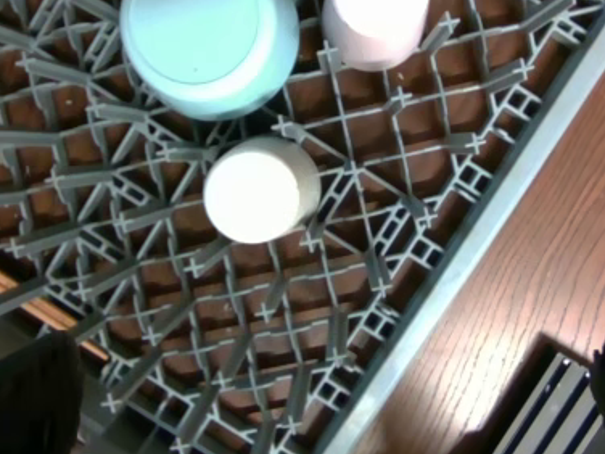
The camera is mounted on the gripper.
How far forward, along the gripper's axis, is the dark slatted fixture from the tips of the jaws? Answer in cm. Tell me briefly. 23.1 centimetres from the fingertips.
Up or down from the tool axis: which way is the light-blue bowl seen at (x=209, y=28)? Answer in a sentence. The gripper should go up.
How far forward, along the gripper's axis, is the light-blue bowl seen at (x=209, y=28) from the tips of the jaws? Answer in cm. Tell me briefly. 25.7 centimetres from the fingertips.
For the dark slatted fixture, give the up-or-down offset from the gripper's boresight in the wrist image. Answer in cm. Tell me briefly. Around 26.7 centimetres down, I think.
